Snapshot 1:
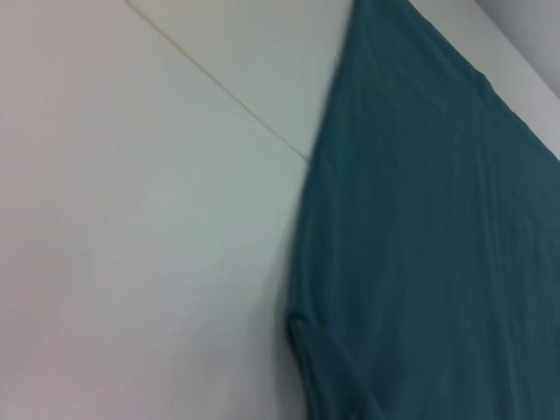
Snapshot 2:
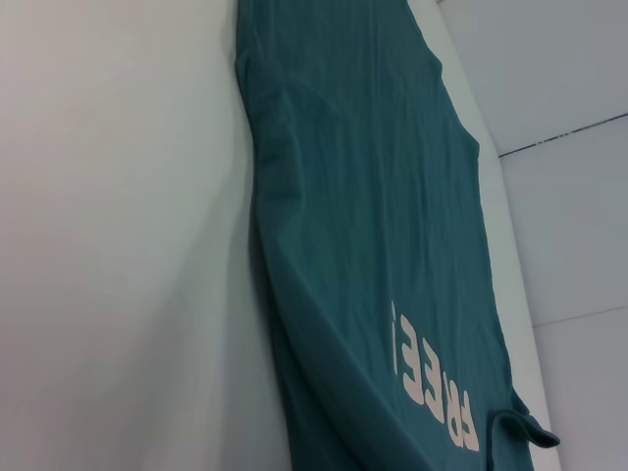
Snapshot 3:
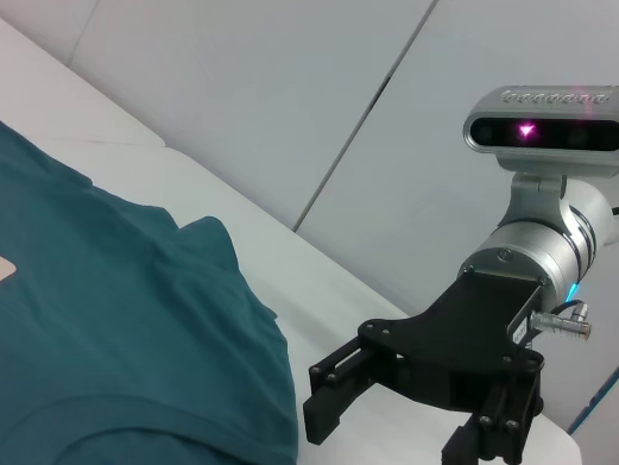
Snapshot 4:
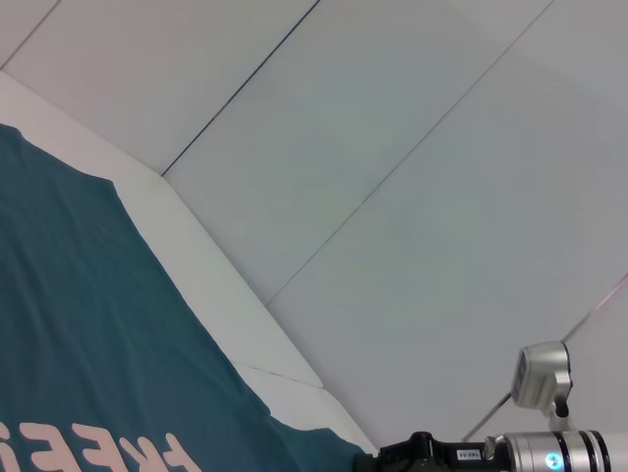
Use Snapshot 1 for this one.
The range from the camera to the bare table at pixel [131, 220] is 19.9 cm.
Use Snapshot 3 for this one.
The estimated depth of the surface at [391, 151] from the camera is 84.0 cm.
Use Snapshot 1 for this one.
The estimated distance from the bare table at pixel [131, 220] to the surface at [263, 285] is 6.3 cm.
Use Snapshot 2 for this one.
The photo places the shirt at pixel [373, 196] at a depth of 40.2 cm.
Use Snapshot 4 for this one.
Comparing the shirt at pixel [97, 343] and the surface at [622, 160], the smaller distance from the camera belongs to the shirt at pixel [97, 343].
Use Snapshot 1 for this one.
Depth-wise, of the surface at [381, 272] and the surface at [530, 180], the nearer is the surface at [381, 272].
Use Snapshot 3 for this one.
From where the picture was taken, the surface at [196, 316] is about 50.4 cm away.
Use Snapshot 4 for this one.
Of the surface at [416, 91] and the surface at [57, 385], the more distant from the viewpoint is the surface at [416, 91].
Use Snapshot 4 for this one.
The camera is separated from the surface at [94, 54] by 96.3 cm.
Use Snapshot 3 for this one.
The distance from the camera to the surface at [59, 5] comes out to 93.9 cm.
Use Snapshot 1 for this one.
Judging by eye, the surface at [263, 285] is 22.8 cm from the camera.
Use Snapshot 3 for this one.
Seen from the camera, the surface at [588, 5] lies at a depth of 76.7 cm.
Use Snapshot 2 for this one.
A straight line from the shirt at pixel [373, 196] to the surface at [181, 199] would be 21.1 cm long.
